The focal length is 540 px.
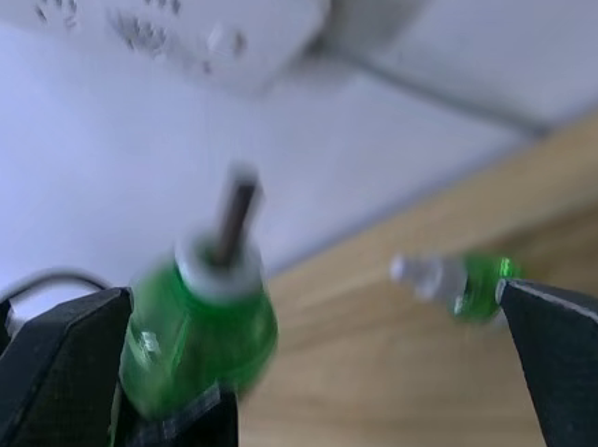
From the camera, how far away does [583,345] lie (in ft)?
0.255

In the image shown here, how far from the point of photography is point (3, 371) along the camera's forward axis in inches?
2.62

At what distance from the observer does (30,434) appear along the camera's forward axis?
0.059m

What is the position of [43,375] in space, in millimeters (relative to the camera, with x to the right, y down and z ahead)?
(-32, 19, 64)

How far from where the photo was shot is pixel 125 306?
97mm

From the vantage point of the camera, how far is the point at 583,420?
3.04 inches

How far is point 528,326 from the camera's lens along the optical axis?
96mm

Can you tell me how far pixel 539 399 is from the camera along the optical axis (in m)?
0.094

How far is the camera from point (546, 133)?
1.343 ft

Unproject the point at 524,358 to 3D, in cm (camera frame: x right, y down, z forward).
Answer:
(4.2, 2.6, 10.1)

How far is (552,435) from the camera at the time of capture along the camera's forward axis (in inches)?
3.55

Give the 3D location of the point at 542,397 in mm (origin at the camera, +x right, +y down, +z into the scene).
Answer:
(42, 30, 93)
